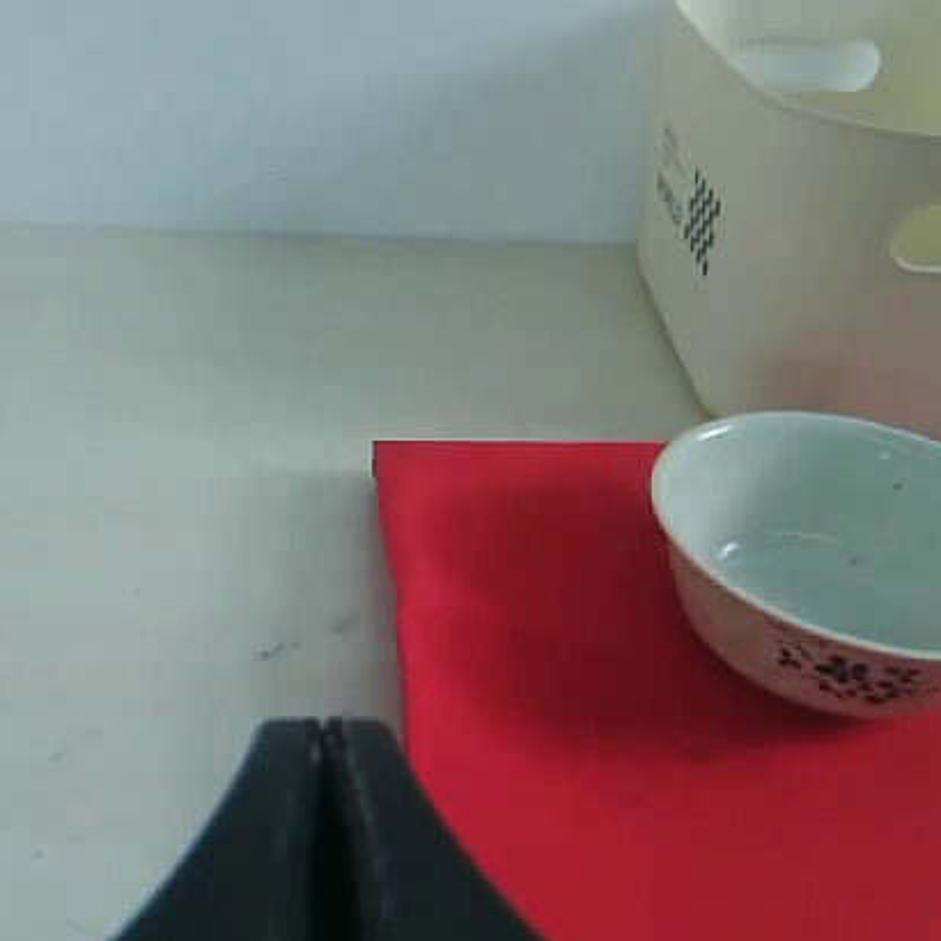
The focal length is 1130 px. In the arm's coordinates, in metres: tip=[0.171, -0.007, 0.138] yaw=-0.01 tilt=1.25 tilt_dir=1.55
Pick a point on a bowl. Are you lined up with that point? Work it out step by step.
Bowl: pixel (857, 558)
Where the gripper would land if lowered straight down: below the picture
Error right in the picture ≈ 0.191 m
Error up in the picture ≈ 0.223 m
Picture right, in the arm's axes = (cos(yaw), sin(yaw)) = (cos(-0.01), sin(-0.01)) = (1.000, -0.010)
Picture up, in the arm's axes = (-sin(yaw), cos(yaw)) = (0.010, 1.000)
Move = error right × picture right + error up × picture up = 0.191 × (1.000, -0.010) + 0.223 × (0.010, 1.000) = (0.193, 0.221) m
Target = tip + move = (0.171, -0.007) + (0.193, 0.221) = (0.364, 0.214) m
Distance to move = √(0.193² + 0.221²) = 0.293 m
Lined up (within 0.02 m)? 0.293 ≥ 0.02, so no
